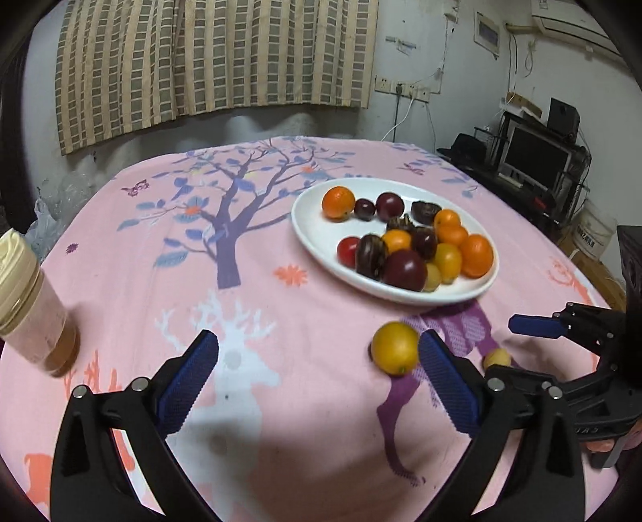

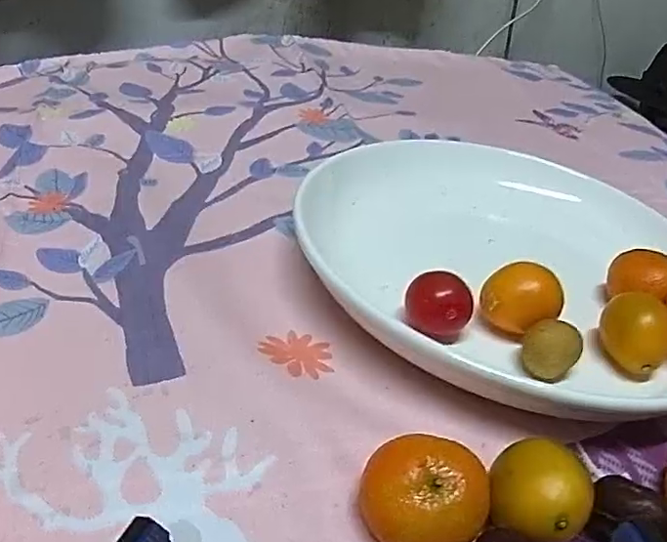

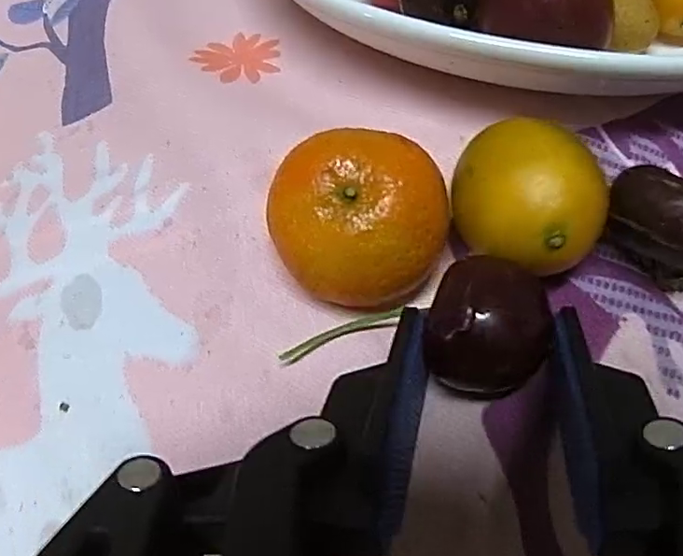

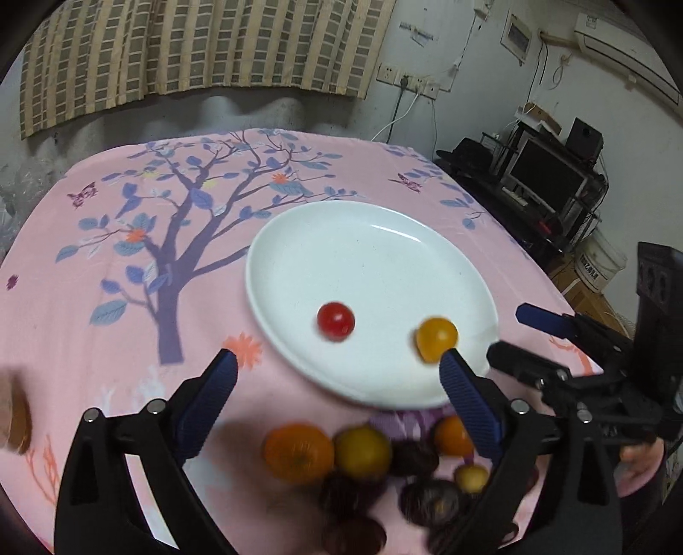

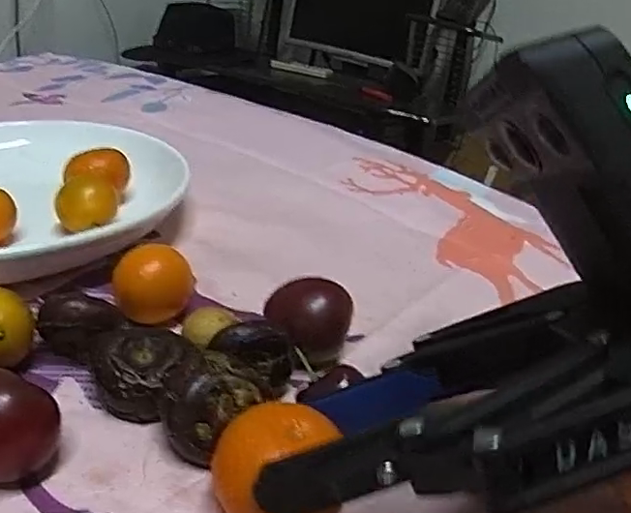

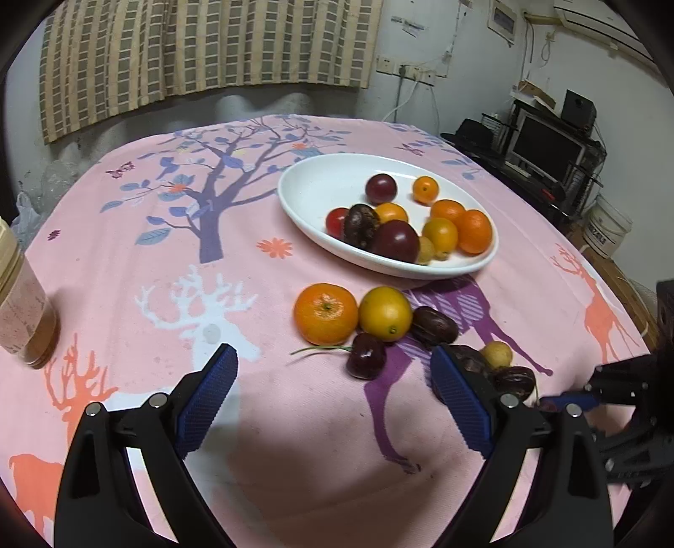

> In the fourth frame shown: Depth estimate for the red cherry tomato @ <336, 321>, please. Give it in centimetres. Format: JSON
{"result_cm": 19.6}
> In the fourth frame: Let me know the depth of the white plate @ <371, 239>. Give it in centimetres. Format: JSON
{"result_cm": 32.0}
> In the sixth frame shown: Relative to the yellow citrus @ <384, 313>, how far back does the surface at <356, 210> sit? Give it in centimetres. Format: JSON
{"result_cm": 4.8}
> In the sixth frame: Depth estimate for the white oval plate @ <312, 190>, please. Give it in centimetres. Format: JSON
{"result_cm": 30.3}
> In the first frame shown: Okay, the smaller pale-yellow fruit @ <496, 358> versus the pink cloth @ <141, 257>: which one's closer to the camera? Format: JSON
{"result": "smaller pale-yellow fruit"}
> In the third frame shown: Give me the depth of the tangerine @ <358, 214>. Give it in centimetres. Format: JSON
{"result_cm": 12.2}
